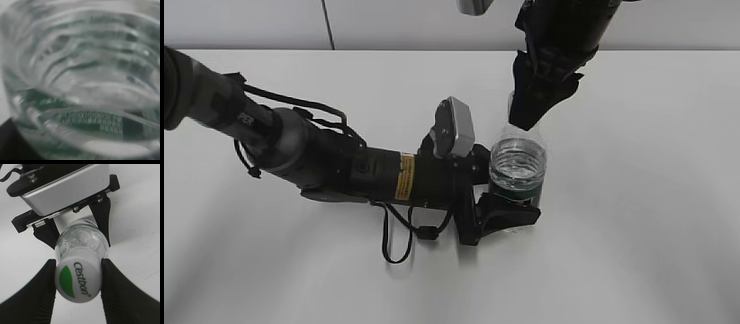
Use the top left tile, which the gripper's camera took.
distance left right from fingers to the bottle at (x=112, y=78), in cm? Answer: right by 1.3 centimetres
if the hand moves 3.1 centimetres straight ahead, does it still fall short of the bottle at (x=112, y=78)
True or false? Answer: true
